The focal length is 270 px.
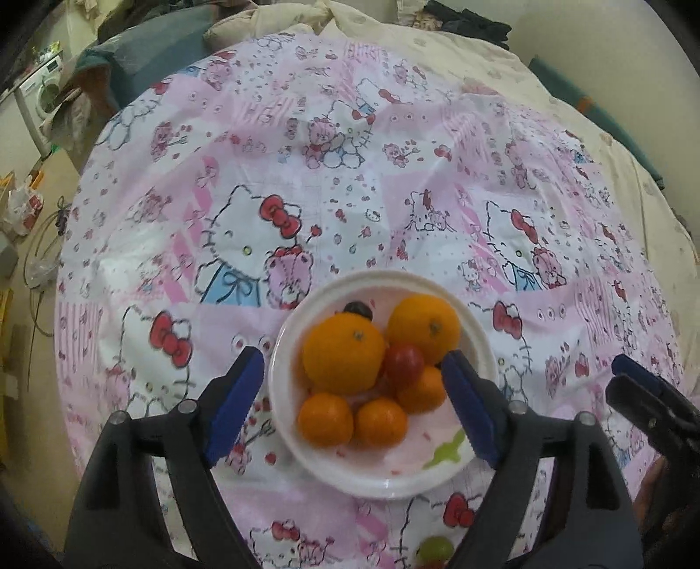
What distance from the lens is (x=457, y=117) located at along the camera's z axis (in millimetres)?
359

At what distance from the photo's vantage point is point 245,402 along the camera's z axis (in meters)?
0.09

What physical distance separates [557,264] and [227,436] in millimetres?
393

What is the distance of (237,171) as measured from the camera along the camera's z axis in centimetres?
26.4

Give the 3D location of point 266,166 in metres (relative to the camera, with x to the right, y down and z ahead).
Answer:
(-0.098, -0.132, 0.281)

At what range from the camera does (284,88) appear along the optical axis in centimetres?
34.7

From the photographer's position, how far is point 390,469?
0.583 ft

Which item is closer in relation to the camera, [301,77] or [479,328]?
[479,328]

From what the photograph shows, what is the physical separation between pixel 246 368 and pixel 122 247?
0.22m

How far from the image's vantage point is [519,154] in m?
0.34

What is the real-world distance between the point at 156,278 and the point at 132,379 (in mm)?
92

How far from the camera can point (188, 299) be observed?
0.20 metres

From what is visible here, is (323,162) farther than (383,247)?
Yes

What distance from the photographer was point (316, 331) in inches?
7.53

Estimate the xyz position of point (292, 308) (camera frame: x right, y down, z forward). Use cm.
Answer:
(-5.1, 2.4, 22.5)

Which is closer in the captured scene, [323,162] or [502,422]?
[502,422]

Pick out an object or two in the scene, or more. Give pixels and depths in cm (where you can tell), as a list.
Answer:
- white plate [385,486]: 16.0 cm
- pink cartoon-cat cloth [350,197]: 28.6 cm
- red cherry tomato [405,361]: 18.1 cm
- dark grape [359,310]

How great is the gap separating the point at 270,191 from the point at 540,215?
0.39m
